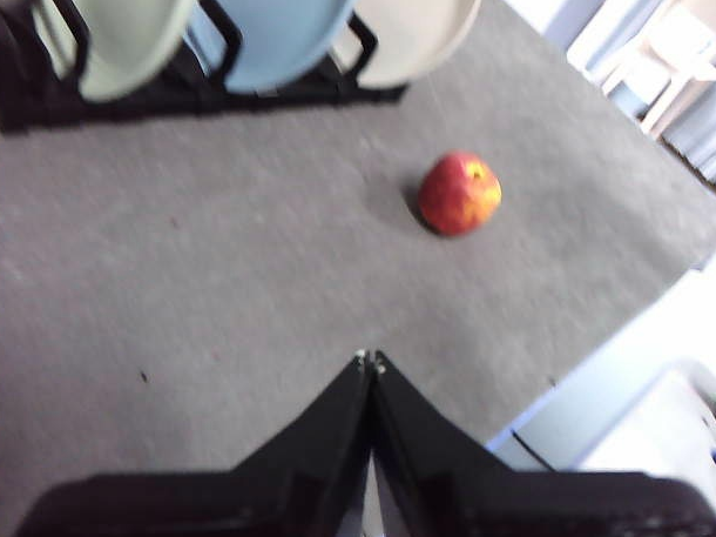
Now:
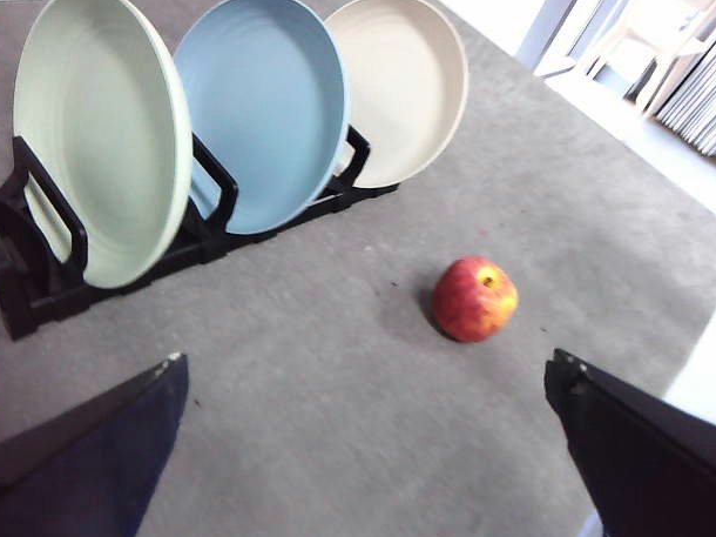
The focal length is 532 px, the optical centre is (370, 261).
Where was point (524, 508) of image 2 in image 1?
[479, 377]
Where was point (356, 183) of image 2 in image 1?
[358, 80]
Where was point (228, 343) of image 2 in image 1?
[212, 184]
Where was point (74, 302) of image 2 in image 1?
[65, 113]
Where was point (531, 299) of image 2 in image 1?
[514, 216]
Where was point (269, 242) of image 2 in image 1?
[265, 114]
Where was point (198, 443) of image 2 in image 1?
[171, 255]
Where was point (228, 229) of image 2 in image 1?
[227, 83]
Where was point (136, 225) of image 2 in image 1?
[138, 41]
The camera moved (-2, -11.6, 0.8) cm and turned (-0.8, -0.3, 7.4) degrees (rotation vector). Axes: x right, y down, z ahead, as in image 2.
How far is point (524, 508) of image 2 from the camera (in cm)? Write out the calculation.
Same point in image 1: (479, 377)
Lens distortion: small
Corrected for the turn = (479, 377) rotated by (0.8, 0.3, -7.4) degrees = (495, 354)
Parallax in y = 354 - 508 = -154 px
Pixels from centre = 354 - 261 = 93 px
Depth = (focal length * move down - pixels from centre * move ahead) / parallax = (532 * (-11.6) - 93 * 0.8) / (-154) = (-6171.2 - 74.4) / (-154) = -6245.6 / (-154) = 40.6 cm
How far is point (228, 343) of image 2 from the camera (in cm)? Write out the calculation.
Same point in image 1: (212, 184)
Lens distortion: small
Corrected for the turn = (212, 184) rotated by (0.8, 0.3, -7.4) degrees = (206, 197)
Parallax in y = 197 - 343 = -146 px
Pixels from centre = 197 - 261 = -64 px
Depth = (focal length * move down - pixels from centre * move ahead) / parallax = (532 * (-11.6) - (-64) * 0.8) / (-146) = (-6171.2 - (-51.2)) / (-146) = -6120 / (-146) = 41.9 cm
